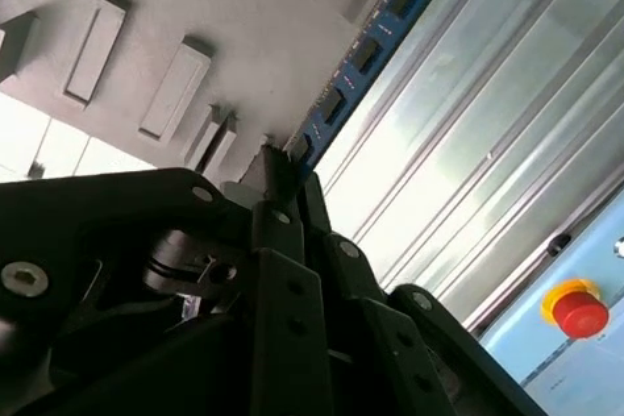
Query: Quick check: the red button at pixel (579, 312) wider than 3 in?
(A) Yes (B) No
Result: B
